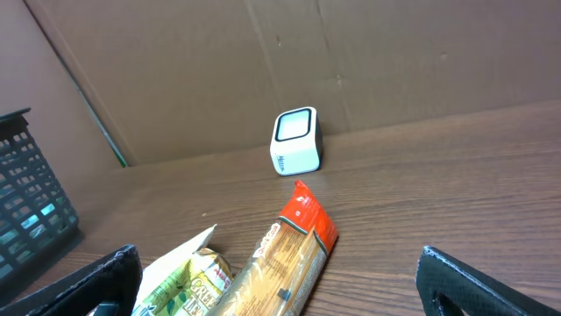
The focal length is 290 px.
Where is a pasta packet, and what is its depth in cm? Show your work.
Pixel: (272, 286)
Endpoints: (256, 249), (312, 287)
Size in pixels = √((312 − 256)² + (287 − 249)²) = 68 px
Actual size ≈ 6.9 cm
Distance = focal length × actual size / size in pixels = 290 × 6.9 / 68 = 29.4 cm
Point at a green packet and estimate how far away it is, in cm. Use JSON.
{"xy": [186, 284], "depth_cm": 31.5}
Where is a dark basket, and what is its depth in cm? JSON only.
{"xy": [38, 214], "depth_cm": 52.3}
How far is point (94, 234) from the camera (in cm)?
61.1
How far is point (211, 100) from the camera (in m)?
0.751
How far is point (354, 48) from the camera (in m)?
0.551
